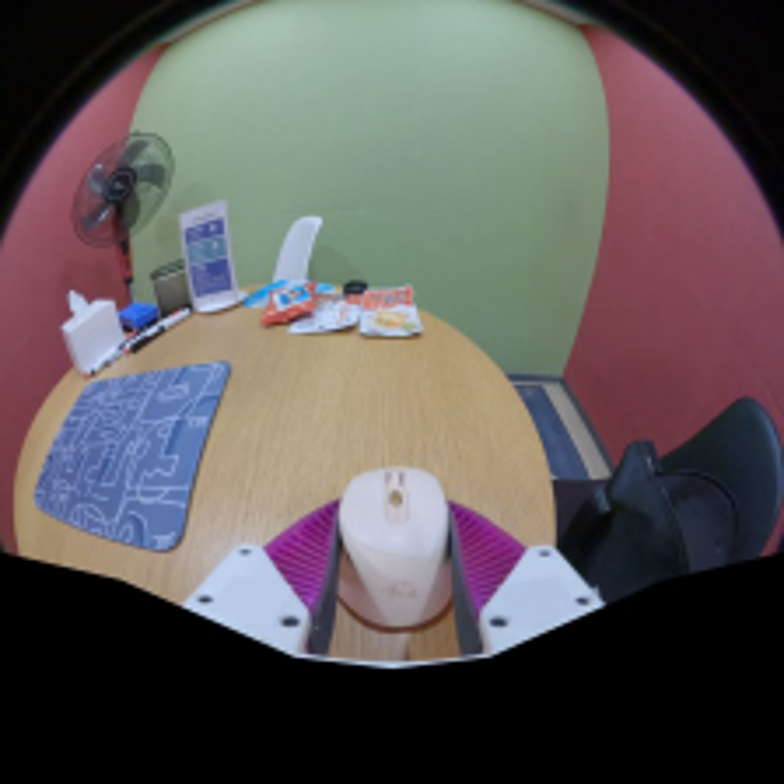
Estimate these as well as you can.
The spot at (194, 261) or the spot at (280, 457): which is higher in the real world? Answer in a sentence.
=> The spot at (194, 261) is higher.
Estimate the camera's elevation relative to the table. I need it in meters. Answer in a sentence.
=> The camera is at 0.194 meters.
